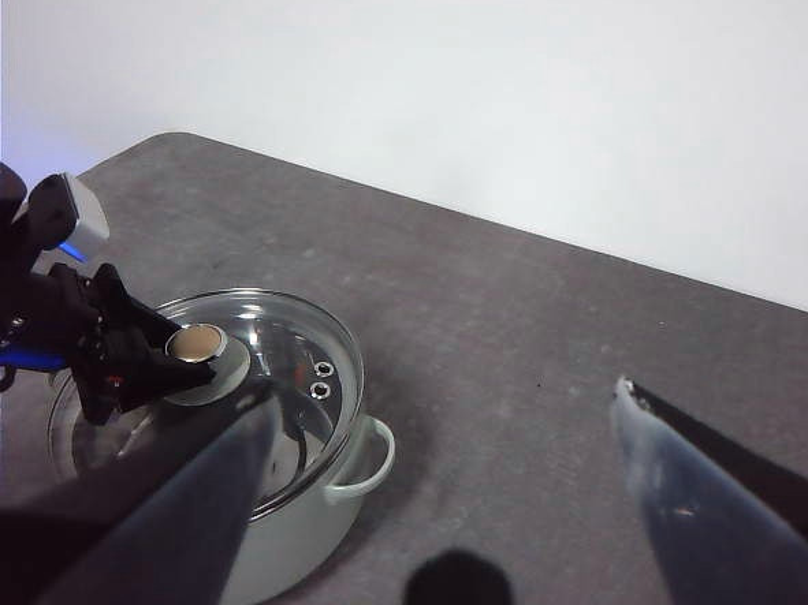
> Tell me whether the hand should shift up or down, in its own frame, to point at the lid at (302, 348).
down
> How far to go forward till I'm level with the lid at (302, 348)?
0.369m
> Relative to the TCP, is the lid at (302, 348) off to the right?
no
